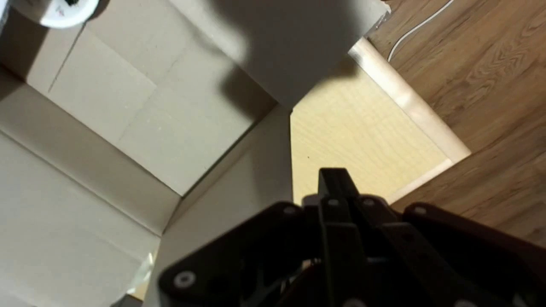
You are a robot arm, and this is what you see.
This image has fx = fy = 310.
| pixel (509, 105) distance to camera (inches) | 45.7 |
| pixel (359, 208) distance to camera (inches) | 4.9 |
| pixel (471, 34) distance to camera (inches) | 41.6 |
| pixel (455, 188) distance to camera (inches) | 53.9 |
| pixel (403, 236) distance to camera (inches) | 3.9 |
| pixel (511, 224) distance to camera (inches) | 56.9 |
